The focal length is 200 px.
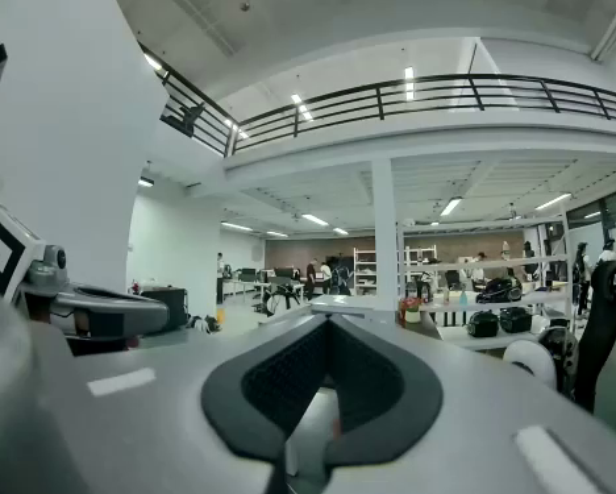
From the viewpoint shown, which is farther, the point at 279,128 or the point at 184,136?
the point at 279,128

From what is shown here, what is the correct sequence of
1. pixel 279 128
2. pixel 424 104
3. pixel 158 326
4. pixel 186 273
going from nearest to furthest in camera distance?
pixel 158 326 < pixel 424 104 < pixel 279 128 < pixel 186 273

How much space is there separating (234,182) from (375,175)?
6.622ft

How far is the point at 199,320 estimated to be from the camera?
3343 millimetres

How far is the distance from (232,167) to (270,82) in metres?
3.664

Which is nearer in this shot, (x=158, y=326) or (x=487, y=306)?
(x=158, y=326)

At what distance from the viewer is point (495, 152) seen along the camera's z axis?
4.580 feet

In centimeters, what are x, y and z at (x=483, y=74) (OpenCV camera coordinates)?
(225.4, -223.1, 145.1)

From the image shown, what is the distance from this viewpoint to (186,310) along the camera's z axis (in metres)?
3.181

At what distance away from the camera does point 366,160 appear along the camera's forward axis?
1973mm

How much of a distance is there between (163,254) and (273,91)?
16.603 feet

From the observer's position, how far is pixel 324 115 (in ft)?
7.991

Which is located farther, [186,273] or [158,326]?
[186,273]

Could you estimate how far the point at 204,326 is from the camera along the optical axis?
3325 millimetres

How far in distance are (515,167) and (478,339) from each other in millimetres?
2578

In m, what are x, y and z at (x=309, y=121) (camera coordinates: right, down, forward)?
(-0.005, -1.843, 2.634)

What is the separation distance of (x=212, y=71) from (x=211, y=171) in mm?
2725

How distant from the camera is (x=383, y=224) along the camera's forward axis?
1.869 metres

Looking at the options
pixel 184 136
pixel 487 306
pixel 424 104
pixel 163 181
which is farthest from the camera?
pixel 163 181

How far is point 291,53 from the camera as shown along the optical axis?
8.628 feet

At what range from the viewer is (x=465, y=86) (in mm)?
1603

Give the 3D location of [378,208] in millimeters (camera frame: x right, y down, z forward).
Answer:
(704, -379, 1899)

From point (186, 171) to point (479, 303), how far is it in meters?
3.997
